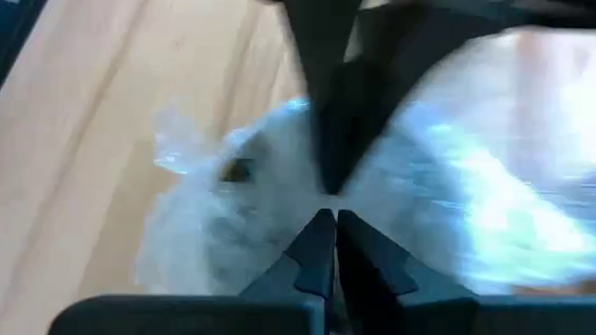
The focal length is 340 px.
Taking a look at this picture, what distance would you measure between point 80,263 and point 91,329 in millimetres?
205

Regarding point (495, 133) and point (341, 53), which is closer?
point (341, 53)

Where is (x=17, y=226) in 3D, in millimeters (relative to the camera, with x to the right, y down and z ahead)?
(-167, 35, 207)

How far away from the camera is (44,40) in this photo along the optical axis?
0.241 metres

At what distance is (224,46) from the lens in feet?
0.802

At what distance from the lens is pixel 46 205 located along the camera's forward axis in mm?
211

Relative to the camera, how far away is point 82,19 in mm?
246

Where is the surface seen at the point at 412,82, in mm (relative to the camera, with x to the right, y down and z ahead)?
(34, -25, 99)

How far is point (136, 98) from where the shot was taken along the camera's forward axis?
233 mm

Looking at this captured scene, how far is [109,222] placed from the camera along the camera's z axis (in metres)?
0.211

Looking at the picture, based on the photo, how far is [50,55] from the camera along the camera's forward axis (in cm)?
23.8

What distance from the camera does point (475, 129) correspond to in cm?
23.5

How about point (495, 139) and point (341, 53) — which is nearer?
point (341, 53)

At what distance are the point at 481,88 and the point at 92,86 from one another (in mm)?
272

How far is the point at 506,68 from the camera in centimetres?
24.9

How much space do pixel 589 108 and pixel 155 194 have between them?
0.316 m

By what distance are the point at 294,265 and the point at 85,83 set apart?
231 mm

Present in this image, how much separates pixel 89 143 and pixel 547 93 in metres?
0.325

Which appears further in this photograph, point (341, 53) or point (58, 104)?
point (58, 104)

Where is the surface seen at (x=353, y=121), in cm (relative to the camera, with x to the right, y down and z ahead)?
(1.7, -1.4, 10.6)

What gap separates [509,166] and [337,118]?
0.184m
